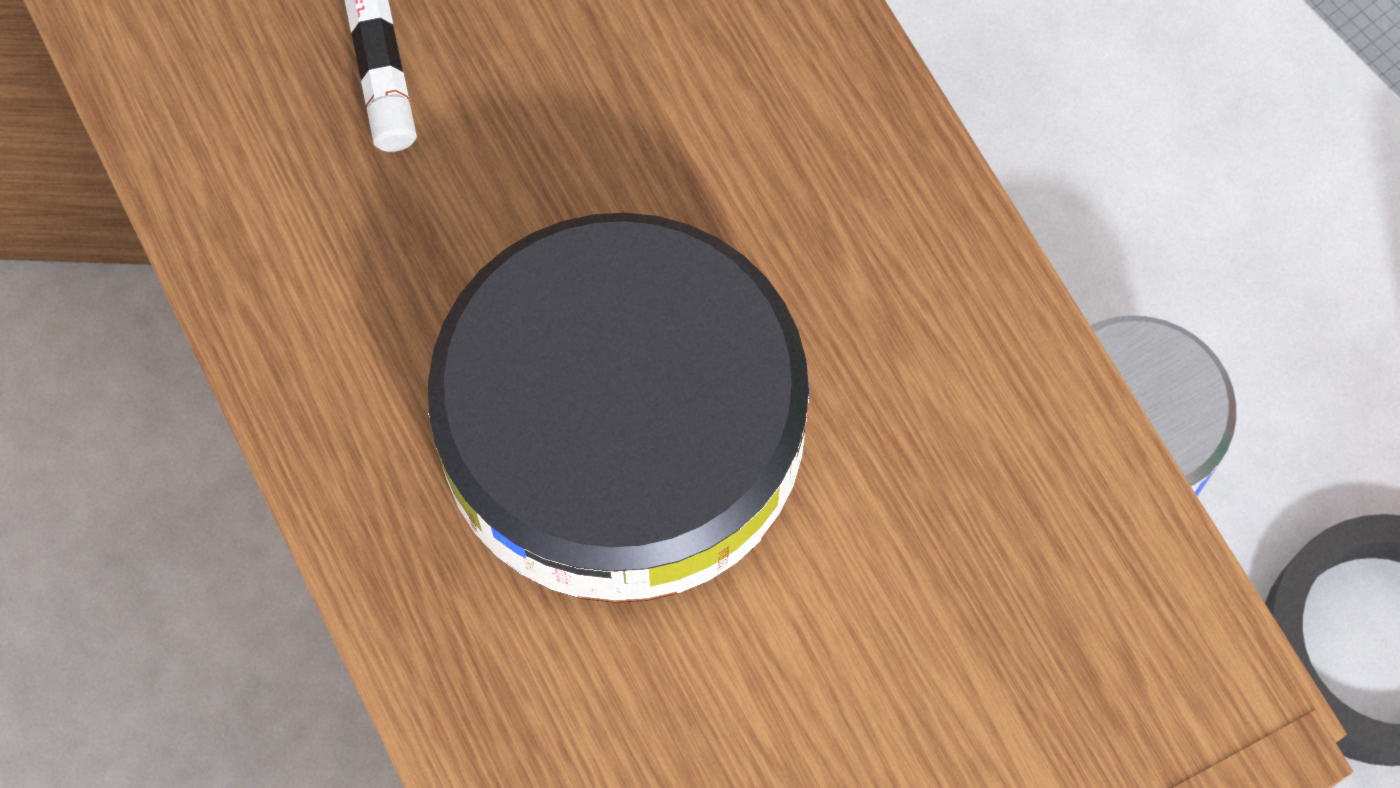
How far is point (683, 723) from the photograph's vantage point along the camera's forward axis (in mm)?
521

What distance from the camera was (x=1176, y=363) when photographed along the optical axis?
887mm

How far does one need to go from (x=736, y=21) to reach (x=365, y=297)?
0.384 ft

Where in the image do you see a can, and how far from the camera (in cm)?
[619, 406], 51.0 cm

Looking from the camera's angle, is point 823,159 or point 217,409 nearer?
point 823,159

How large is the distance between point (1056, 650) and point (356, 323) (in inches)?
7.17

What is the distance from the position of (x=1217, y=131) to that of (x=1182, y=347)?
190mm

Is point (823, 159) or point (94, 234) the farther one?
point (94, 234)

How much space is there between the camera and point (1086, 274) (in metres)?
1.02

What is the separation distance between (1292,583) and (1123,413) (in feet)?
1.41

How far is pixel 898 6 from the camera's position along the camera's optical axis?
106.5 centimetres

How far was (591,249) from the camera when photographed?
1.717ft

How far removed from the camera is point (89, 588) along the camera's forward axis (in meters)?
0.97

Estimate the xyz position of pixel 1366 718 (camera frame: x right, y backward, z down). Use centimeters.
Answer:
(26.7, -92.7, 13.0)

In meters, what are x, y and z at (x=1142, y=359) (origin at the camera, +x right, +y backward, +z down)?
(0.170, -0.888, -0.013)

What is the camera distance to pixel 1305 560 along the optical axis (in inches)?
37.38

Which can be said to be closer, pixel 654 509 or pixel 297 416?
pixel 654 509

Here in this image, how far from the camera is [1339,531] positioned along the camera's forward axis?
954mm
